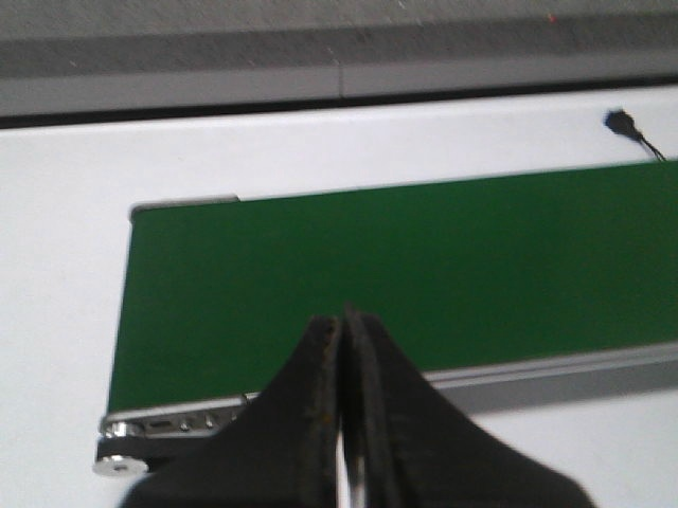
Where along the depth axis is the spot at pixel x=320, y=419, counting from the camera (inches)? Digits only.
3.0
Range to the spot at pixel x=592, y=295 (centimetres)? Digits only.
34.1
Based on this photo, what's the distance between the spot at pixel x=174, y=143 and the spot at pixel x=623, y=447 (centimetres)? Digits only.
46.3
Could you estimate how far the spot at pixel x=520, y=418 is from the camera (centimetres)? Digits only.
35.9
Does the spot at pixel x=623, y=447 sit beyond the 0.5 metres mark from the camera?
No
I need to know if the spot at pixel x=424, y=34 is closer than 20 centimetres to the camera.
No
